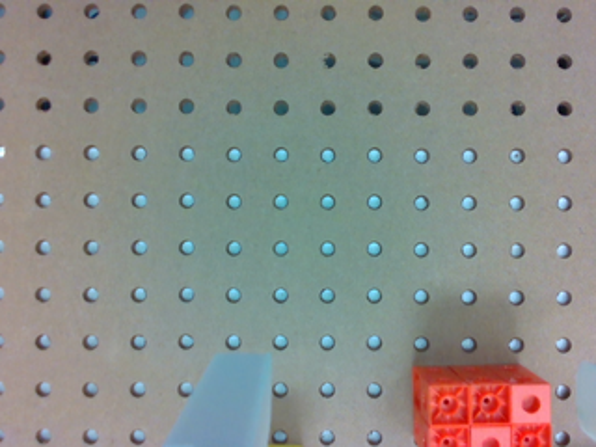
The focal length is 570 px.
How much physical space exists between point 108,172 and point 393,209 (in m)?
0.155

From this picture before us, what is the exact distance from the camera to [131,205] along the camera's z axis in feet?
1.013

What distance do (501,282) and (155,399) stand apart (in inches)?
7.74

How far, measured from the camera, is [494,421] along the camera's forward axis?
273mm

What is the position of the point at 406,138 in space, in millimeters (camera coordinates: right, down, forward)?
(58, -45, 309)

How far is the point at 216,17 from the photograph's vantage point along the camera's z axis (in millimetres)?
308

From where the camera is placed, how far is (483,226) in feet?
1.014

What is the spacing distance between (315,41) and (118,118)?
11.4 cm

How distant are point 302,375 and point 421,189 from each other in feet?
0.392

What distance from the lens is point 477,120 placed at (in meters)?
0.309

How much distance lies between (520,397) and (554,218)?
98 mm

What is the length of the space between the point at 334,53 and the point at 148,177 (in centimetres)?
12.1

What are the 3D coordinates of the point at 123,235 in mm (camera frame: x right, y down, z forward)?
(-94, 7, 309)

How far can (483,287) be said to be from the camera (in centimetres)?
30.9

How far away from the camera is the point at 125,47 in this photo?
1.011 feet

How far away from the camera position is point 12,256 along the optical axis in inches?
12.16

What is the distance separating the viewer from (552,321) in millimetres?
309

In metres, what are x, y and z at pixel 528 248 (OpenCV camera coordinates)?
(0.123, 0.014, 0.309)
